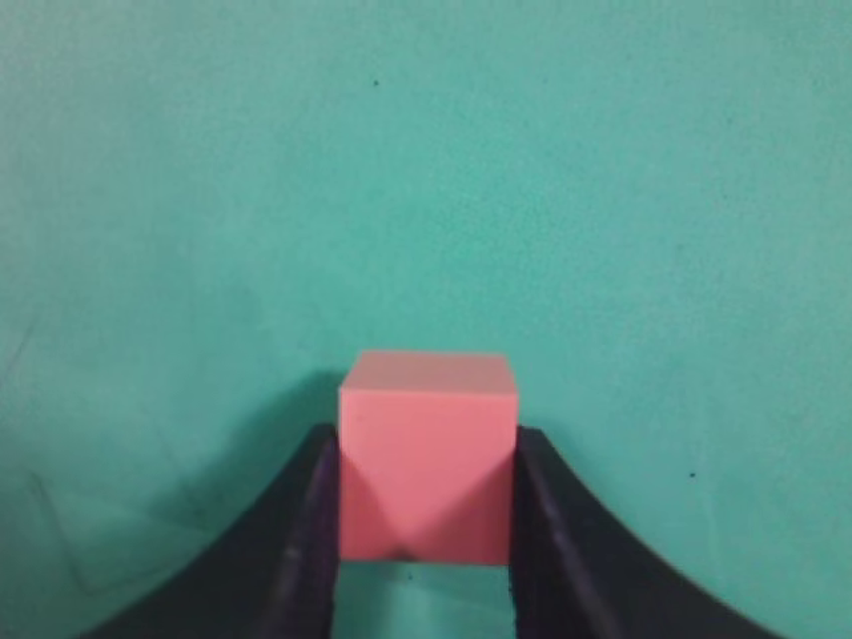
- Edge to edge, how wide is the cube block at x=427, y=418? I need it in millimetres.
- Somewhere near 31 millimetres.
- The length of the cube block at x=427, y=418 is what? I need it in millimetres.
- It's about 44 millimetres long.
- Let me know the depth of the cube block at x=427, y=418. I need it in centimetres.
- 11.6 centimetres or so.
